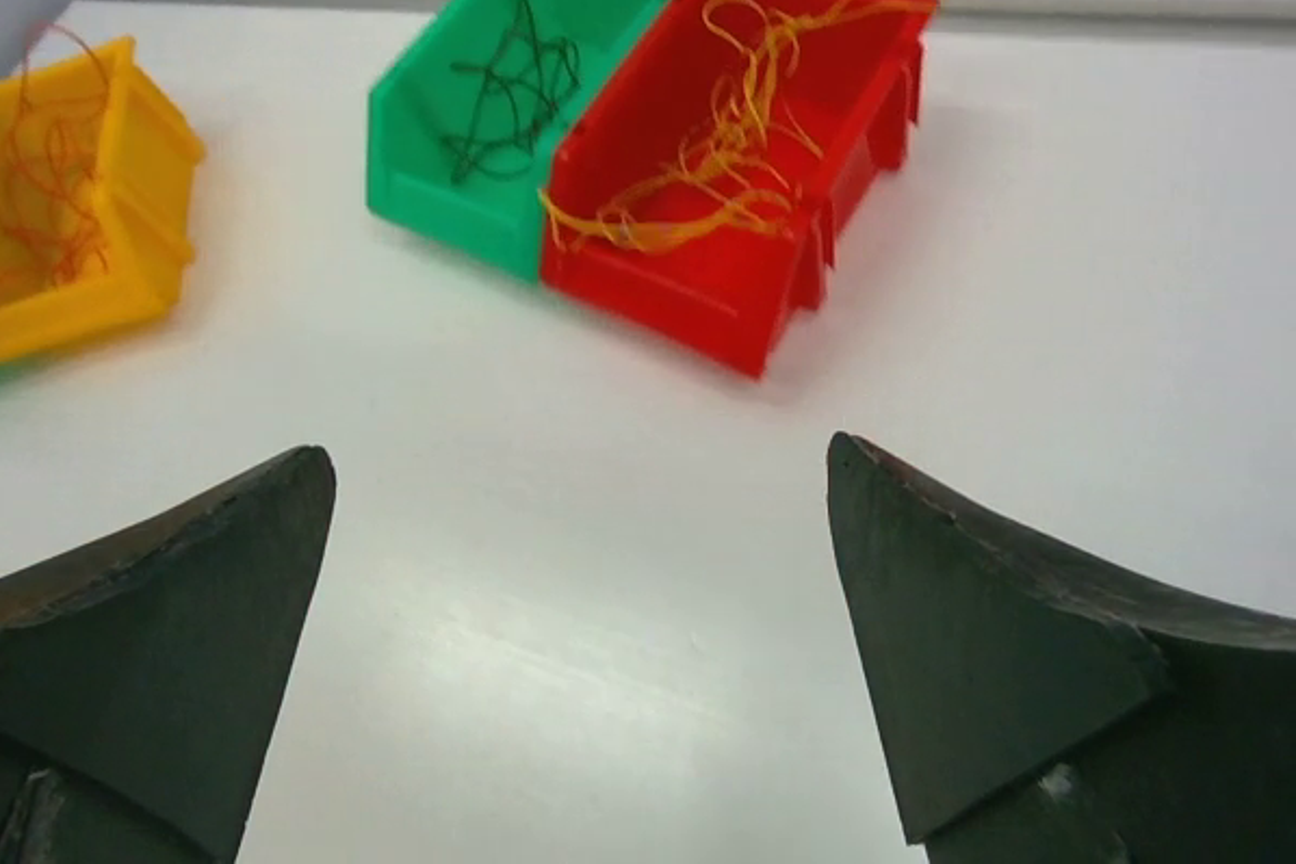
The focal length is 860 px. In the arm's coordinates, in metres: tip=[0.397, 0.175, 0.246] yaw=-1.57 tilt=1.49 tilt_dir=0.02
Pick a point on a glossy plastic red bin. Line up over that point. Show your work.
Glossy plastic red bin: pixel (735, 302)
Going straight down, the gripper lands at: (741, 722)
Offset right in the picture ≈ 0.018 m
Offset up in the picture ≈ 0.167 m
Picture right, in the arm's axes = (cos(yaw), sin(yaw)) = (cos(-1.57), sin(-1.57)) = (0.001, -1.000)
Picture up, in the arm's axes = (-sin(yaw), cos(yaw)) = (1.000, 0.001)
Move = offset right · picture right + offset up · picture up = 0.018 · (0.001, -1.000) + 0.167 · (1.000, 0.001) = (0.167, -0.018) m
Target = tip + move = (0.397, 0.175) + (0.167, -0.018) = (0.564, 0.157) m
Length of the move = √(0.167² + (-0.018)²) = 0.168 m
Already lined up (within 0.02 m)? 0.168 ≥ 0.02, so no
